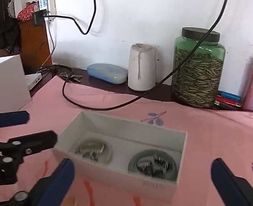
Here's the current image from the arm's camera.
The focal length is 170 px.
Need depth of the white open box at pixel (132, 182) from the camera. 196 mm
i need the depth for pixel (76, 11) 512 mm
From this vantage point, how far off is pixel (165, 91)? 447 mm
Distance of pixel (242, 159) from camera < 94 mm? Nope
